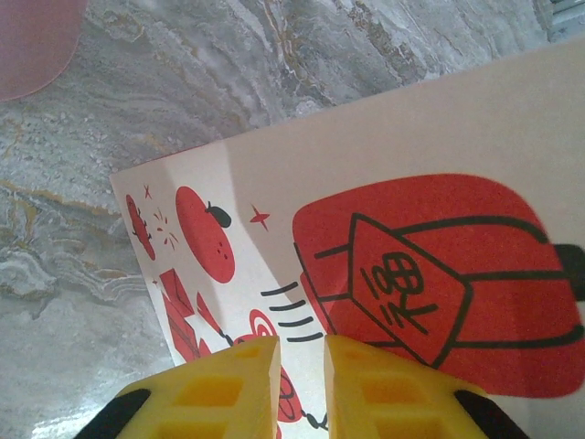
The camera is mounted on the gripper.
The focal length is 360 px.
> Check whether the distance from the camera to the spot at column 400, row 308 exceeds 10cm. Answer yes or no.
No.
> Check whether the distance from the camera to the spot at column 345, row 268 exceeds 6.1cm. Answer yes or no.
Yes.
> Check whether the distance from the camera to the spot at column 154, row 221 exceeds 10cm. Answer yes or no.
Yes.
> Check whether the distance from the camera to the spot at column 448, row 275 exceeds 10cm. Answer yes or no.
No.
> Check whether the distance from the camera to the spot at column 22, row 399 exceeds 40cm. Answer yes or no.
No.
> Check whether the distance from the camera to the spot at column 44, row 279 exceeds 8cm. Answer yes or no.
Yes.
